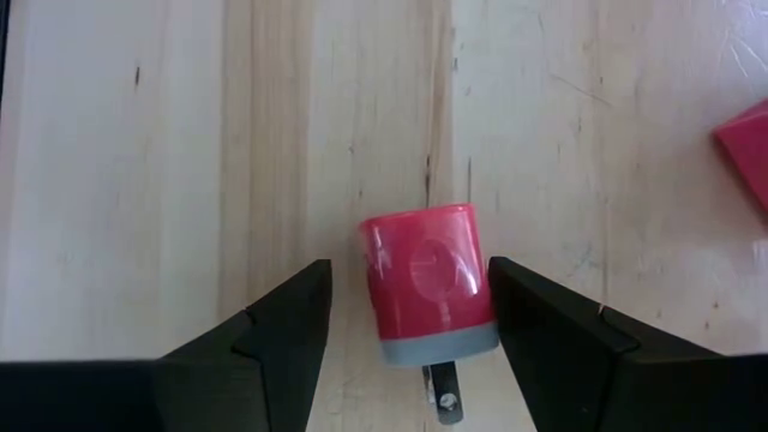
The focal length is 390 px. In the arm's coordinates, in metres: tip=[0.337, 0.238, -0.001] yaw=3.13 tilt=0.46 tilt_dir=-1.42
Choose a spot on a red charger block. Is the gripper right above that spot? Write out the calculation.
Red charger block: pixel (742, 133)
Going straight down, the gripper lands at: (420, 282)
Offset right in the image ≈ 0.090 m
Offset up in the image ≈ 0.041 m
Image right, in the arm's axes = (cos(yaw), sin(yaw)) = (cos(3.13), sin(3.13)) = (-1.000, 0.012)
Image up, in the arm's axes = (-sin(yaw), cos(yaw)) = (-0.012, -1.000)
Move = offset right · image right + offset up · image up = 0.090 · (-1.000, 0.012) + 0.041 · (-0.012, -1.000) = (-0.090, -0.040) m
Target = tip + move = (0.337, 0.238) + (-0.090, -0.040) = (0.247, 0.198) m
Length of the move = √((-0.090)² + (-0.040)²) = 0.098 m
Lined up (within 0.02 m)? 0.098 ≥ 0.02, so no
